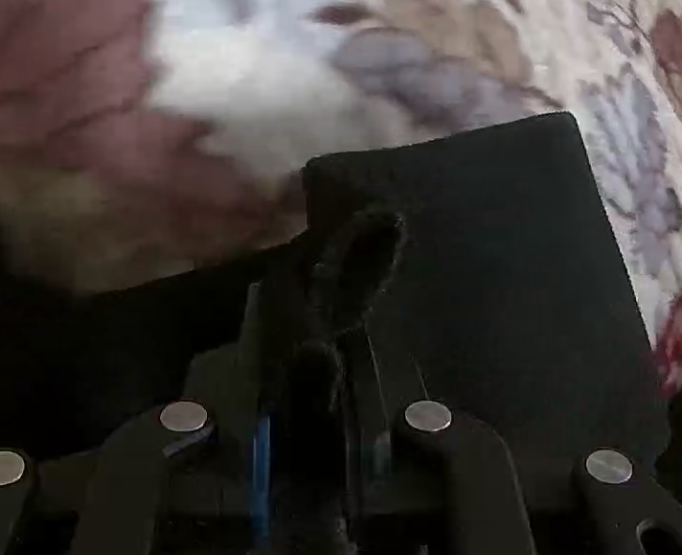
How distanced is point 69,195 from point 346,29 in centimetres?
13.7

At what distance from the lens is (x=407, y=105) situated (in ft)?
0.784

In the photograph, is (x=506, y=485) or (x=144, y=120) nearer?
(x=506, y=485)

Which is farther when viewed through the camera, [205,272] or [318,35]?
[318,35]

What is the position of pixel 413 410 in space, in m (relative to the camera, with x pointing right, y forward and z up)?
(0.011, 0.089, -0.021)

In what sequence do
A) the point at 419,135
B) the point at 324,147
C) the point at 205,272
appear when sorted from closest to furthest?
1. the point at 205,272
2. the point at 324,147
3. the point at 419,135

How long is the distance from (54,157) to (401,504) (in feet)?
0.461

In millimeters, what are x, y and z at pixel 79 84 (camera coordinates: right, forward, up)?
(-84, 168, 59)

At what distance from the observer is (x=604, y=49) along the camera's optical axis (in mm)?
363

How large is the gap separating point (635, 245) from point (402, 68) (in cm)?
18.6

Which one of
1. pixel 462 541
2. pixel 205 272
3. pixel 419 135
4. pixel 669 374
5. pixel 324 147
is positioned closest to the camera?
pixel 462 541

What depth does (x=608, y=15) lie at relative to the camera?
0.387 m

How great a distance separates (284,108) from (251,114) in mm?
14

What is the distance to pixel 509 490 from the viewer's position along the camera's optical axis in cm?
7.2

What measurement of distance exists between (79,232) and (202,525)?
0.372 feet

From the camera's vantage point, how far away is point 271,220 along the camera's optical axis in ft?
0.643

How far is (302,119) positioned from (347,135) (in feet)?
0.064

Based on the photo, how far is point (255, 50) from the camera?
208mm

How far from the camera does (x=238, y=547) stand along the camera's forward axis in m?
0.077

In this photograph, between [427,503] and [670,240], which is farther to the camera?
[670,240]

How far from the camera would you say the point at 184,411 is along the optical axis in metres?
0.086

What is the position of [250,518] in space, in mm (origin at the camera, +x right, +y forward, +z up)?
(-11, 74, -33)

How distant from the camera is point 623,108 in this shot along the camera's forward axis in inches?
13.72
